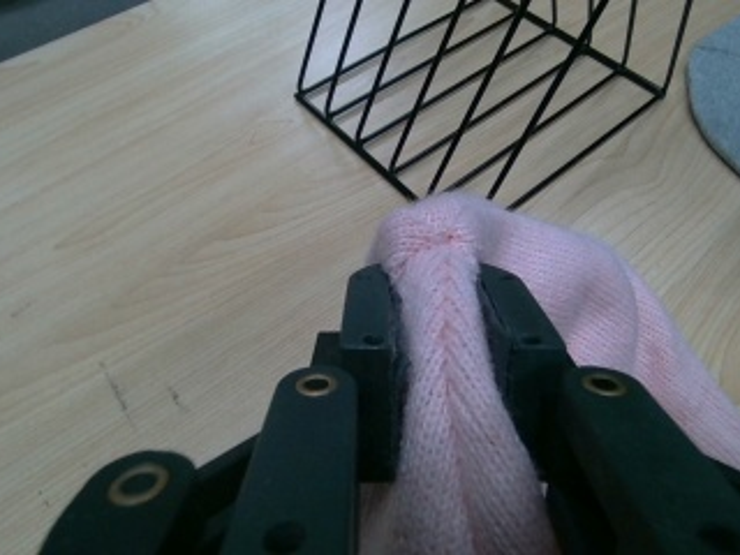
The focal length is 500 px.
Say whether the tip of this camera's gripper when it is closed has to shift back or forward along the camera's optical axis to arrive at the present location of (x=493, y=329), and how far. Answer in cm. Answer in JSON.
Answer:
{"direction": "back", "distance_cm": 2.8}

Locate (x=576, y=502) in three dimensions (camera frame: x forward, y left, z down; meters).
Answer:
(0.069, -0.029, 0.031)

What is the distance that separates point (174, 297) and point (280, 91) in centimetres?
16.2

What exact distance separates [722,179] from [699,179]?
0.046 ft

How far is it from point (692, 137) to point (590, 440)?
324 mm

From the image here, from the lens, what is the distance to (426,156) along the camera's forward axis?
12.03 inches

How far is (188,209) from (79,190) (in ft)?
0.23

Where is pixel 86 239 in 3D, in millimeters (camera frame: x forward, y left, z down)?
(279, 156, -21)

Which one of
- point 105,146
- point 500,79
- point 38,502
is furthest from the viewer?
point 500,79

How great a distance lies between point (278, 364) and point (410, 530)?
0.554 ft

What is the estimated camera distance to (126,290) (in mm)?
262

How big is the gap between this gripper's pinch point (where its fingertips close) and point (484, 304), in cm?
2.4

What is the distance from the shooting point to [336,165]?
0.30 metres

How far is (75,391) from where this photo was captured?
235 millimetres

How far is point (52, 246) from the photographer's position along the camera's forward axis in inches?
10.89

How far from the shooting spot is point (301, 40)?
36.7 cm

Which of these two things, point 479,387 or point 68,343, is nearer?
point 479,387

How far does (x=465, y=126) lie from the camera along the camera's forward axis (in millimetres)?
293

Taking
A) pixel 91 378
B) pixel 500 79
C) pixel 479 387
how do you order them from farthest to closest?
1. pixel 500 79
2. pixel 91 378
3. pixel 479 387

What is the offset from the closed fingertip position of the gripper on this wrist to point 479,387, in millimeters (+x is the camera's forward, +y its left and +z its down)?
(-33, -6, 10)

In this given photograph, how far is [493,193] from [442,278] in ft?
0.68

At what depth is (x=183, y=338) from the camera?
0.25 meters

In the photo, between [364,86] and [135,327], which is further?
[364,86]

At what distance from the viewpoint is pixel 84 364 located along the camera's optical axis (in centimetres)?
24.2

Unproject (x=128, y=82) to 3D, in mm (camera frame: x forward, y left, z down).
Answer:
(346, 166, -134)

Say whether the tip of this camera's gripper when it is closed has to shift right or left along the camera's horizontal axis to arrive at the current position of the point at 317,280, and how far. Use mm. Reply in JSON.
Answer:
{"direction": "left", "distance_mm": 39}
